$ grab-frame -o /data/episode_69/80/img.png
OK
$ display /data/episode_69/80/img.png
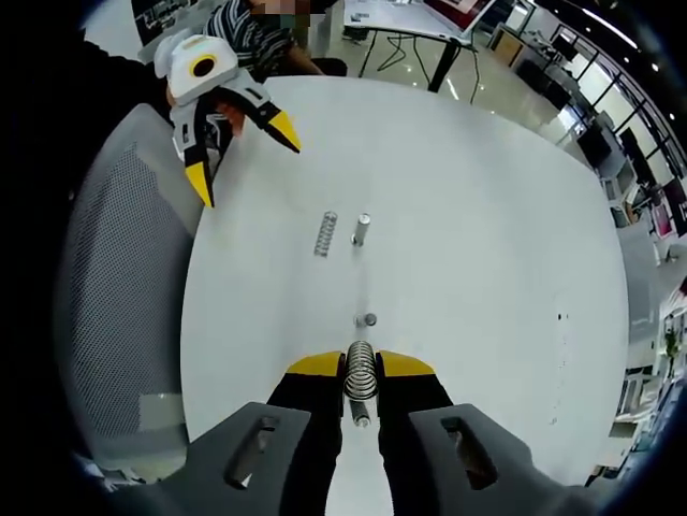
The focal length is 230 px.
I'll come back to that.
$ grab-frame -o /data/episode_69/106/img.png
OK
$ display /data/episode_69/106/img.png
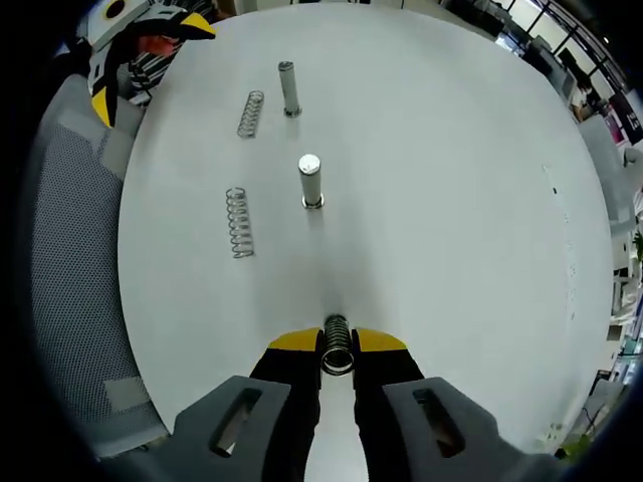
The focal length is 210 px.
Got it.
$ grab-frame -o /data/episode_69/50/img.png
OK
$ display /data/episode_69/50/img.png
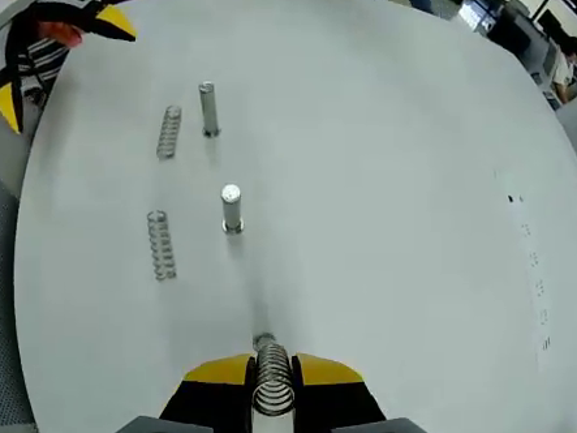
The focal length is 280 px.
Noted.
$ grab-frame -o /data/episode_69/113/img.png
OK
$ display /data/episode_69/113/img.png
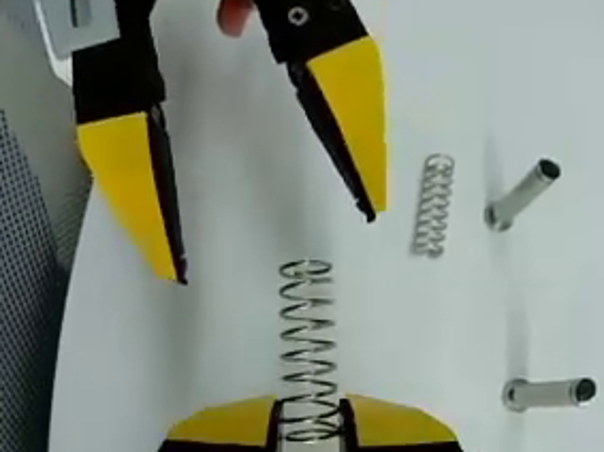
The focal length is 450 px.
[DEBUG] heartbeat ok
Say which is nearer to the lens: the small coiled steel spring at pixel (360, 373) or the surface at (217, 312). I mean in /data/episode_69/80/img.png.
the small coiled steel spring at pixel (360, 373)
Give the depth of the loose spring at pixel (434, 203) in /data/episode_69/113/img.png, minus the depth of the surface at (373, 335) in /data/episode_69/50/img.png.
3.0 cm
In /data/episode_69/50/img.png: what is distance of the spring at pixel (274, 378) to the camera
approx. 9.7 cm
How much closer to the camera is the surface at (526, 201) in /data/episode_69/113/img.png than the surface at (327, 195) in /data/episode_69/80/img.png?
9.3 cm
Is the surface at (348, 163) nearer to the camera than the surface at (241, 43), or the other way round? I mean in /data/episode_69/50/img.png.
the surface at (348, 163)
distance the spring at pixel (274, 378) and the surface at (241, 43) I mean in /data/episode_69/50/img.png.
approx. 35.5 cm
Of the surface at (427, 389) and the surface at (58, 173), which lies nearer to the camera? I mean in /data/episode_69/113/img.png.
the surface at (427, 389)
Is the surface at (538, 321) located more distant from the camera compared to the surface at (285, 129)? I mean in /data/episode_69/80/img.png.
yep
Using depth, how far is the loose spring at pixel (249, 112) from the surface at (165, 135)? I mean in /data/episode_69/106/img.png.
approx. 10.9 cm
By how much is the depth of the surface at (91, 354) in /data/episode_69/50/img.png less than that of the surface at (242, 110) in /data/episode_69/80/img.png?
4.1 cm
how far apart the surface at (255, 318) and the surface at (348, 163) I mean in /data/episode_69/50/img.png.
approx. 16.0 cm
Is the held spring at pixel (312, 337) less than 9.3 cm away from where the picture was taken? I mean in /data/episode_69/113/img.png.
nope
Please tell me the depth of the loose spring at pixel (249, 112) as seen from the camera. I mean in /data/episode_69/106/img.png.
approx. 17.0 cm
